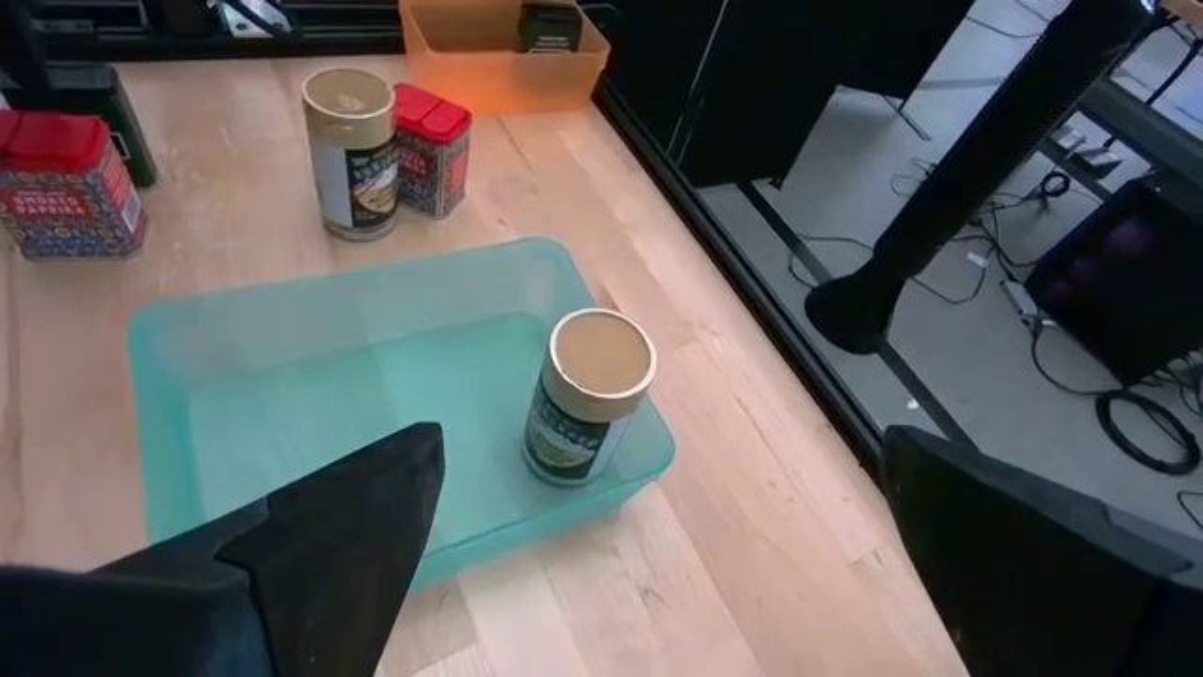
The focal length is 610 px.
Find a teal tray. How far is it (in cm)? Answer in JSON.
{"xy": [290, 367], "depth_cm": 39.1}
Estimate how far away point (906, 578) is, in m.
0.408
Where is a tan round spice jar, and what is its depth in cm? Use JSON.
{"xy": [598, 360], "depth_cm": 31.7}
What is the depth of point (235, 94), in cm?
53.3
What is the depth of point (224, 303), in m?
0.337
